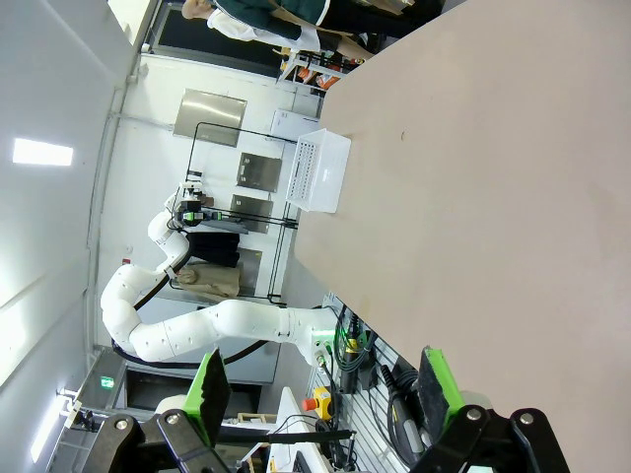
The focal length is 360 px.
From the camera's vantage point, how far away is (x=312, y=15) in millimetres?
1659

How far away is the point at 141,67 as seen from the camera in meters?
3.392

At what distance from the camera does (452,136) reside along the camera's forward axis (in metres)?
0.488

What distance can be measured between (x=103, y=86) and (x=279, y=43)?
186.0 centimetres

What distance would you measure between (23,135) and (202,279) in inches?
101.16

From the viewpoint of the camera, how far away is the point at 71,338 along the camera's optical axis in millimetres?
3081

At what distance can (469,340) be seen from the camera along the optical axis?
1.316 feet

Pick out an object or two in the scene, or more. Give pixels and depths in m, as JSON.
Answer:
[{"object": "basket", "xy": [318, 169], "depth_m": 0.840}]

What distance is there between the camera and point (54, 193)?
2313 millimetres

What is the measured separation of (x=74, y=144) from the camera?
2469mm

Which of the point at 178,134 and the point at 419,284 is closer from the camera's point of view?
the point at 419,284

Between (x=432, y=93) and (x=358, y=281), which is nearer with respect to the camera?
(x=432, y=93)

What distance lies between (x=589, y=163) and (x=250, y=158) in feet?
13.225

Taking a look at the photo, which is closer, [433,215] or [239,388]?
[433,215]

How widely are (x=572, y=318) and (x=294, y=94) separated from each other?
4.255 m

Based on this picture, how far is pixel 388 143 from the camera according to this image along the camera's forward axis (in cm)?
67.0

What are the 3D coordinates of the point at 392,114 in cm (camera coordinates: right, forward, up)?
(14.5, 67.1, 26.3)

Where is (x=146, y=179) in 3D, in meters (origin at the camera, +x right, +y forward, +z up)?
(-1.962, 3.678, 0.755)
